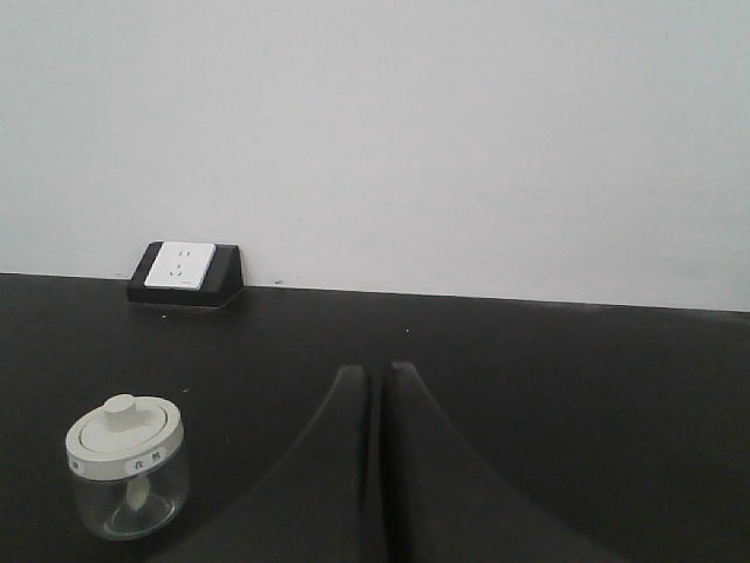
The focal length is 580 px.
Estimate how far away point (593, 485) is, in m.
0.50
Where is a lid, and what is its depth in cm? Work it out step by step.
Position in the image: (131, 434)
Opposite edges: (114, 397), (133, 475)
Size in pixels = √((133 − 114)² + (475 − 397)²) = 80 px
True size ≈ 6.1 cm
Depth = focal length × true size / size in pixels = 580 × 6.1 / 80 = 44.2 cm
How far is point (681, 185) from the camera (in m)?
0.79
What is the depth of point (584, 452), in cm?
53.9
